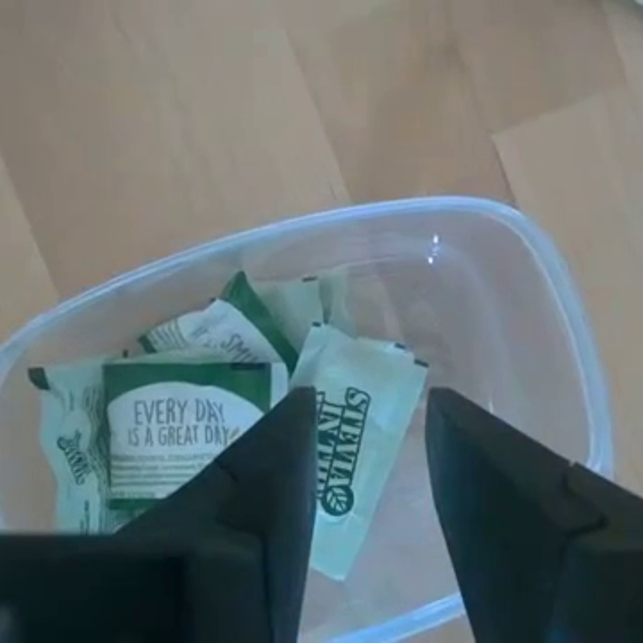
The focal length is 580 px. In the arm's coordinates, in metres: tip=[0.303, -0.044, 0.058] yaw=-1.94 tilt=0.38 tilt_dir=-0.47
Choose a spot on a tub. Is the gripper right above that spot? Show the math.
Tub: at (552, 288)
Going straight down, the gripper lands at: (345, 395)
Offset right in the image ~ 0.047 m
Offset up in the image ~ 0.027 m
Image right, in the arm's axes = (cos(yaw), sin(yaw)) = (cos(-1.94), sin(-1.94)) = (-0.361, -0.933)
Image up, in the arm's axes = (-sin(yaw), cos(yaw)) = (0.933, -0.361)
Move = offset right * image right + offset up * image up = 0.047 * (-0.361, -0.933) + 0.027 * (0.933, -0.361) = (0.008, -0.054) m
Target = tip + move = (0.303, -0.044) + (0.008, -0.054) = (0.311, -0.098) m
Length of the move = sqrt(0.008**2 + (-0.054)**2) = 0.055 m
Lined up (within 0.02 m)? 0.055 >= 0.02, so no
